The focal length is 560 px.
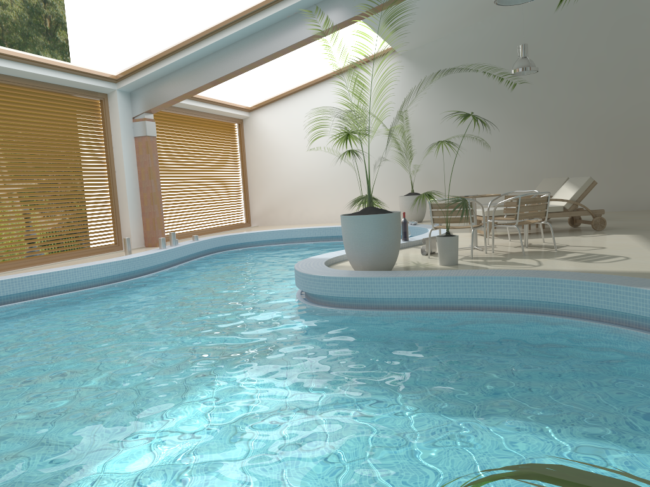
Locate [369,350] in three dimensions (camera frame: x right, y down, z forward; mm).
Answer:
(328, 788, 4124)

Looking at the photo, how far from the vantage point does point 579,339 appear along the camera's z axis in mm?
4070

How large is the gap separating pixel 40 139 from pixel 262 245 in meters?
5.00

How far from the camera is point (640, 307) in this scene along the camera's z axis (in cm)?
411

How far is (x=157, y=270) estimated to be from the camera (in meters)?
9.49

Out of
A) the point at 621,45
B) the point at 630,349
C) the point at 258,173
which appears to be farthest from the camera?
the point at 258,173

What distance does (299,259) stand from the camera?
9.88 m

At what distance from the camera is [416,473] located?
235 cm

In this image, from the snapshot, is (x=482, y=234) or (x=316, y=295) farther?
(x=482, y=234)

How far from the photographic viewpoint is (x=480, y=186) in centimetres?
1370

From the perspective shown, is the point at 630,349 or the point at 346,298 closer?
the point at 630,349

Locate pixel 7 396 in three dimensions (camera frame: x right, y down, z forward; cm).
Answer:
(-206, 99, 365)

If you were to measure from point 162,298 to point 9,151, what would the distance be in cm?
434

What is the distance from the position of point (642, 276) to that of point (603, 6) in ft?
32.2

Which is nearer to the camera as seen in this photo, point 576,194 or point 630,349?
point 630,349

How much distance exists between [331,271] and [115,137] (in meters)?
6.77

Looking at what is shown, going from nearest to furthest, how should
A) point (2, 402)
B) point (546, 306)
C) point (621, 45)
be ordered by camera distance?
point (2, 402) → point (546, 306) → point (621, 45)

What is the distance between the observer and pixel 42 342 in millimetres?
5023

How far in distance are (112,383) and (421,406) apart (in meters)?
2.07

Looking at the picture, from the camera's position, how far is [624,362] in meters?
3.53

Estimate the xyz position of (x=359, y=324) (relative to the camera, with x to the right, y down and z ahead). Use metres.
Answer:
(0.30, 0.71, 4.92)

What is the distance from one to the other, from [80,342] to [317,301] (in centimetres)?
231

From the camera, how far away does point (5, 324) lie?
19.5ft
